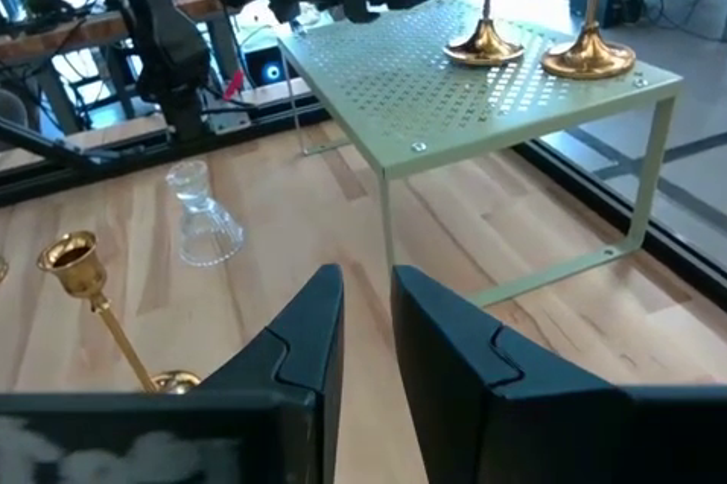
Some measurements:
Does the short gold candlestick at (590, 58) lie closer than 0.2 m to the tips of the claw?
no
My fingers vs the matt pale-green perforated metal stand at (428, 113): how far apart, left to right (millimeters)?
61 mm to the right.
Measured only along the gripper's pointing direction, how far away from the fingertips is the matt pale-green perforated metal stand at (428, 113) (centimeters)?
About 26.3 cm along the axis.
